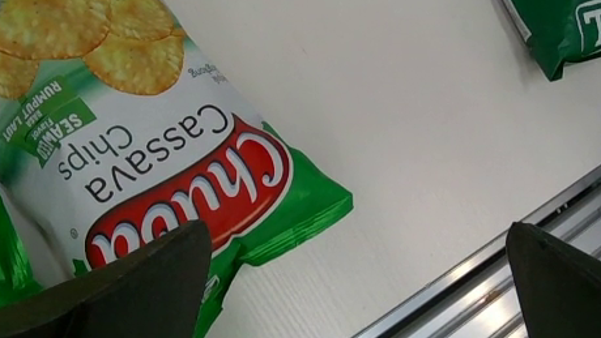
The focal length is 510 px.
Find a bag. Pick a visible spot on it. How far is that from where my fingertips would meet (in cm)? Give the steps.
Where the fingertips would meet: pixel (362, 236), depth ≈ 14.9 cm
Bag: pixel (103, 120), depth ≈ 27.0 cm
Ahead = object depth - fingertip depth = 27.0 - 14.9 = 12.1 cm
Right of the fingertips ≈ -14.0 cm
Down from the fingertips ≈ -4.6 cm
Distance = √(ahead² + right² + down²) = √(12.1² + (-14.0)² + (-4.6)²) = 19.1 cm
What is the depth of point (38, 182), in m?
0.272
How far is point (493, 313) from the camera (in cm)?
41.9
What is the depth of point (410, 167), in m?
0.425
